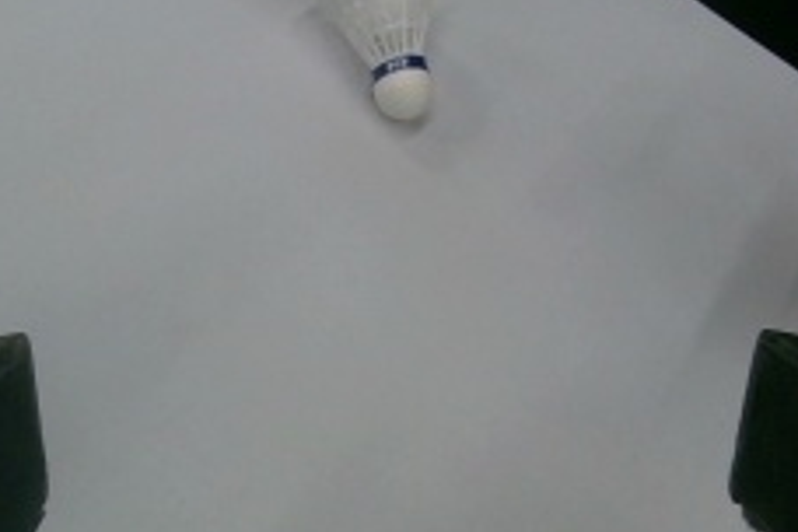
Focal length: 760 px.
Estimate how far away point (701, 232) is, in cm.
35.6
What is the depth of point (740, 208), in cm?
37.1
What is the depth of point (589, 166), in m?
0.36
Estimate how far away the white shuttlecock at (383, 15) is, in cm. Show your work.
Physical size ≈ 4.8 cm
Edge pixels: (324, 13), (429, 18)
Size in pixels = √((429 - 324)² + (18 - 13)²) = 105 px
Distance from the camera = focal length × physical size / size in pixels = 760 × 4.8 / 105 = 34.7 cm
